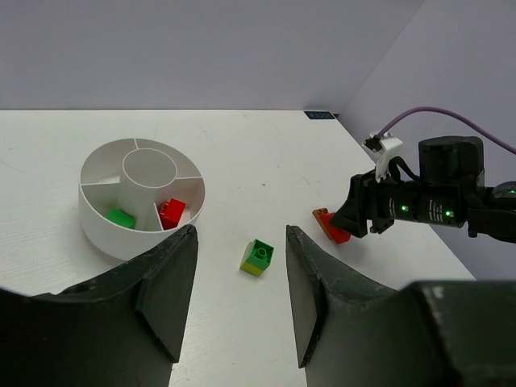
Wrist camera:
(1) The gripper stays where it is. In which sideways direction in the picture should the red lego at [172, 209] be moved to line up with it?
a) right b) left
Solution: a
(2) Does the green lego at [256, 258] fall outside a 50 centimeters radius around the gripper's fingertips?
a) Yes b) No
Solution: b
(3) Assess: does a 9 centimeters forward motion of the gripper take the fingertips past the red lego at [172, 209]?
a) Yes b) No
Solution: b
